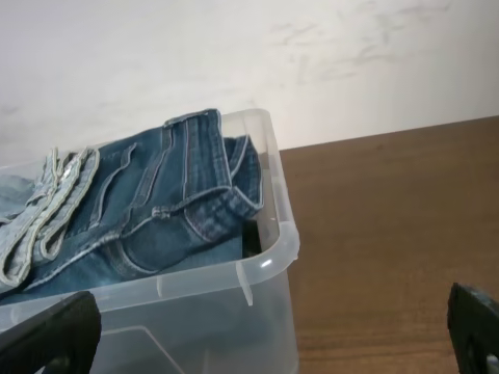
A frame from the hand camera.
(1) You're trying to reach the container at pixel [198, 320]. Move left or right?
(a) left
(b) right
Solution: (a) left
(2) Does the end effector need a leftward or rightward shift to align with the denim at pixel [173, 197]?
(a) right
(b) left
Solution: (b) left
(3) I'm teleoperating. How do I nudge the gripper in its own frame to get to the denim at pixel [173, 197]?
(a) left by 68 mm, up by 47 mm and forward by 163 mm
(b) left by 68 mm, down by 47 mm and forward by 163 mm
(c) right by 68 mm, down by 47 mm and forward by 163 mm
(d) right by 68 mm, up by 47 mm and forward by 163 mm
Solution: (b) left by 68 mm, down by 47 mm and forward by 163 mm
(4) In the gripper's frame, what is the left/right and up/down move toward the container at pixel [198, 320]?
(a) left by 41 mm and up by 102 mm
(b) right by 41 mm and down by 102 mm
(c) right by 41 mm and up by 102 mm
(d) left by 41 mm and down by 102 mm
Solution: (d) left by 41 mm and down by 102 mm
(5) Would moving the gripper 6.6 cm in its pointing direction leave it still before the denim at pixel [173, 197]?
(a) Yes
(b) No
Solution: (a) Yes
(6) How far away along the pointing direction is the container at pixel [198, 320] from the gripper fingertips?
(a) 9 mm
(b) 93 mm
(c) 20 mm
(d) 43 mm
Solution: (b) 93 mm
